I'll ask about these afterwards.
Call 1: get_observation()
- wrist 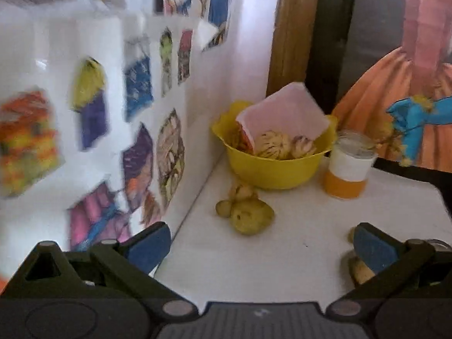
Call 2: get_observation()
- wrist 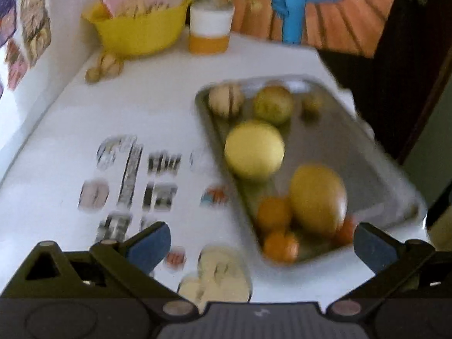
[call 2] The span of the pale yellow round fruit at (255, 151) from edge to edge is 0.061 meters.
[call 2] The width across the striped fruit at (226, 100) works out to 0.048 meters.
